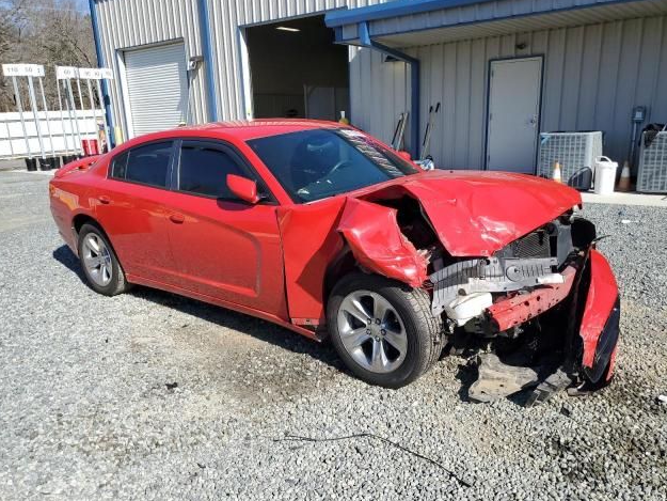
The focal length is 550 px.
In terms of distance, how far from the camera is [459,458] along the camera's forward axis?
266 centimetres

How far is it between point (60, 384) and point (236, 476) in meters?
1.66

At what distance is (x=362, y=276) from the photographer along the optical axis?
126 inches

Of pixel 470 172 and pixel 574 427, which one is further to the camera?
pixel 470 172

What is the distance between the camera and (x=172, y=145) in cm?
446

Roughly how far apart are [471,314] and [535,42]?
939cm

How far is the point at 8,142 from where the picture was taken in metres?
25.7

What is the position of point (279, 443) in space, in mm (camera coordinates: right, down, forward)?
(-282, 1001, 2870)

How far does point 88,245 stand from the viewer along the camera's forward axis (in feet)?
17.6

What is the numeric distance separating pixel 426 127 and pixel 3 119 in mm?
21673

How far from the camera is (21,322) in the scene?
15.6 feet

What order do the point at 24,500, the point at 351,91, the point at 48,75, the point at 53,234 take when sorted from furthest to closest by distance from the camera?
the point at 48,75 → the point at 351,91 → the point at 53,234 → the point at 24,500

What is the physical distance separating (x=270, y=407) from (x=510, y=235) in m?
1.67

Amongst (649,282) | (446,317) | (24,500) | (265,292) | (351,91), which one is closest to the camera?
(24,500)

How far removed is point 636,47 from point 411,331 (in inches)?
356

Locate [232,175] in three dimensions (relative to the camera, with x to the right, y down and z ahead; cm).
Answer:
(-67, -49, 366)

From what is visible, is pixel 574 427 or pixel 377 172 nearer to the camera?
pixel 574 427

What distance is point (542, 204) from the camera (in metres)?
3.36

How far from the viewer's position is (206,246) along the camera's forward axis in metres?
4.02

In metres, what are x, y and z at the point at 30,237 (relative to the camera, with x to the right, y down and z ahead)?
(-4.51, -0.19, 8.26)

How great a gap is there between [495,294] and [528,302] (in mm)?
184

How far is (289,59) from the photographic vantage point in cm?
2191

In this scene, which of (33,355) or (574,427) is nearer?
(574,427)
